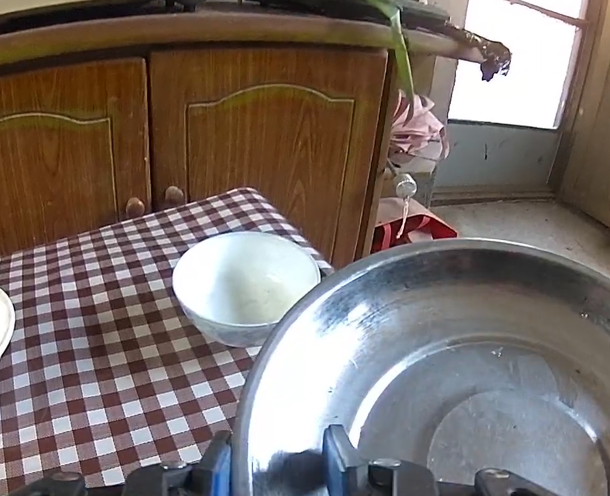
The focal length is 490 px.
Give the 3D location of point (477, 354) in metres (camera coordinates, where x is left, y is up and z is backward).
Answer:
(-0.074, -0.044, -0.198)

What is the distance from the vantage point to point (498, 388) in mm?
189

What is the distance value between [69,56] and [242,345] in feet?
1.473

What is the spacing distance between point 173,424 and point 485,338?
26.1 centimetres

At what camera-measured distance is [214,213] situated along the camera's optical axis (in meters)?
0.655

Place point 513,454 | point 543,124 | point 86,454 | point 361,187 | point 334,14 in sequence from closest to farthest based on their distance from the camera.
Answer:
point 513,454, point 86,454, point 334,14, point 361,187, point 543,124

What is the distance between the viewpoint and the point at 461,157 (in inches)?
72.96

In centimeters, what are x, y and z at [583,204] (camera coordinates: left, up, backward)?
(-127.1, 24.1, -199.5)

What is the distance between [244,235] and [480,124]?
1.600 m

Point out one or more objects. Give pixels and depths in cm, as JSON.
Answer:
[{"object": "larger bowl", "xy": [247, 286], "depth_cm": 48.2}]

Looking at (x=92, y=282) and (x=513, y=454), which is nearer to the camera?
(x=513, y=454)

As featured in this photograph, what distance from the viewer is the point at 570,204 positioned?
2.059m

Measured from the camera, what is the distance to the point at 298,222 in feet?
2.794

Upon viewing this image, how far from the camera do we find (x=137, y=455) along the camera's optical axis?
1.081 feet

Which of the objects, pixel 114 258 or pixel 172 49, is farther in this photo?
pixel 172 49

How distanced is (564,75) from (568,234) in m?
0.719

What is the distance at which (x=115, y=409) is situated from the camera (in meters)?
0.365

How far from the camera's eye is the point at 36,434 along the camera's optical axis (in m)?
0.328
